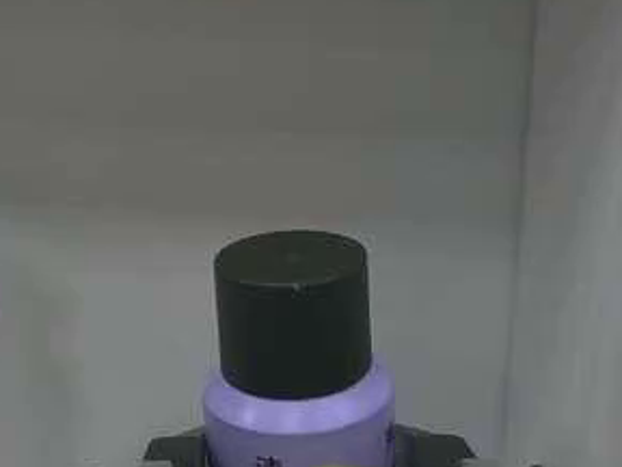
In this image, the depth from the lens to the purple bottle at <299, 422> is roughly 19cm.
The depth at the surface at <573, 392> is 22cm.
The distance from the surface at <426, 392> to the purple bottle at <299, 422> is 9cm.
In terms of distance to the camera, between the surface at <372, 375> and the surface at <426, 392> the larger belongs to the surface at <426, 392>.
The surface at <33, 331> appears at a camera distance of 26cm.
